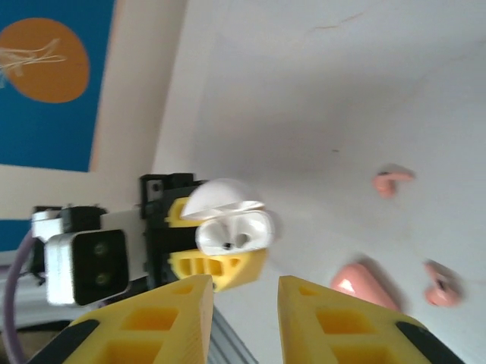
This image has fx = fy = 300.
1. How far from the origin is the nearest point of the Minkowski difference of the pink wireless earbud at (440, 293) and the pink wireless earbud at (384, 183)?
58 millimeters
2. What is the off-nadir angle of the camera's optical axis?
52°
